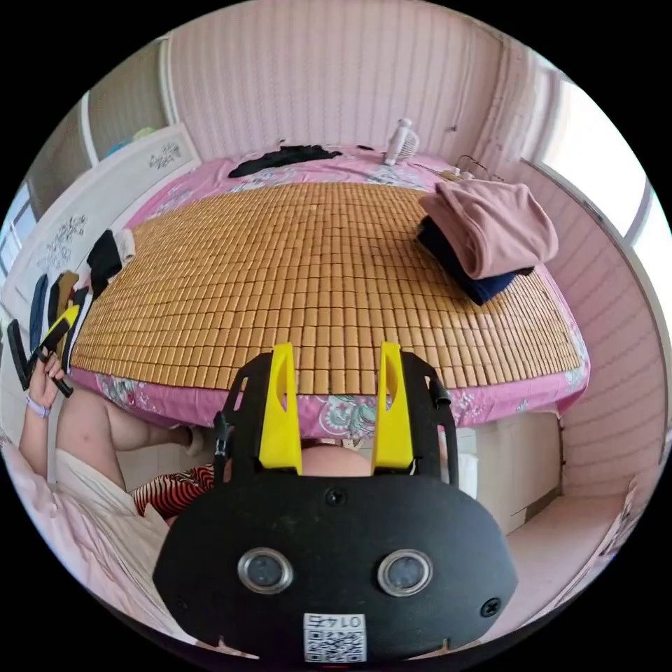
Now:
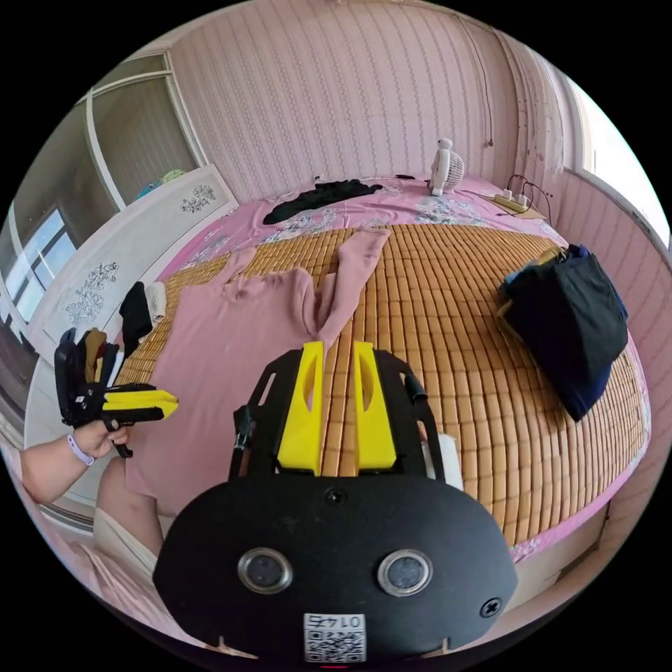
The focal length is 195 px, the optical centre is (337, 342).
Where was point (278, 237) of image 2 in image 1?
[243, 188]
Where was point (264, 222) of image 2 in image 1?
[229, 176]
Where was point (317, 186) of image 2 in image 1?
[281, 148]
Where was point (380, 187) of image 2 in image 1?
[340, 153]
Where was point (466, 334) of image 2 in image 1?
[388, 249]
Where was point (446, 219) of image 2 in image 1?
[390, 182]
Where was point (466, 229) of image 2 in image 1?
[406, 191]
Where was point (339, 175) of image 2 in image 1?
[304, 140]
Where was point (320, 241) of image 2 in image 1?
[281, 190]
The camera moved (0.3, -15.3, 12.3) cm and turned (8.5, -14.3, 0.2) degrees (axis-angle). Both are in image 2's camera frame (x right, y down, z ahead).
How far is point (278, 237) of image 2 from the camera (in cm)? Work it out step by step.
Same point in image 1: (243, 188)
Lens distortion: too large to triangulate
Estimated depth ~ 71.6 cm
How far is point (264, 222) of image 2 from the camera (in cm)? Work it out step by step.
Same point in image 1: (229, 176)
Lens distortion: too large to triangulate
Estimated depth ~ 86.7 cm
